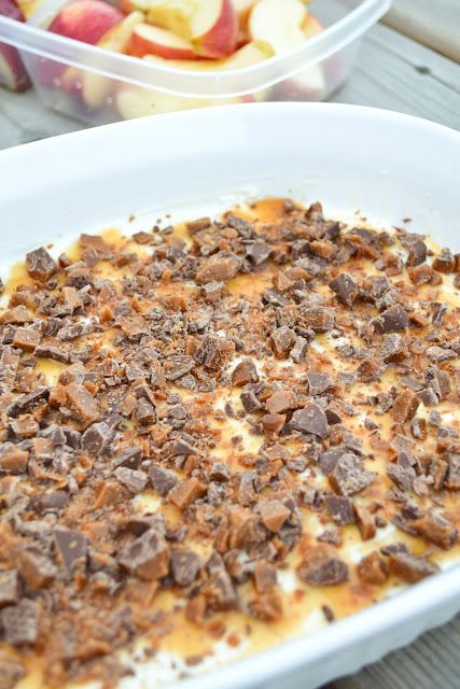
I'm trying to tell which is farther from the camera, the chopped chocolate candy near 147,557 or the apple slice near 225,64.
apple slice
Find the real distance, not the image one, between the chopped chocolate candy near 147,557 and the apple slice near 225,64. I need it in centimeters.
26.3
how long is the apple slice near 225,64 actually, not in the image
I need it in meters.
0.060
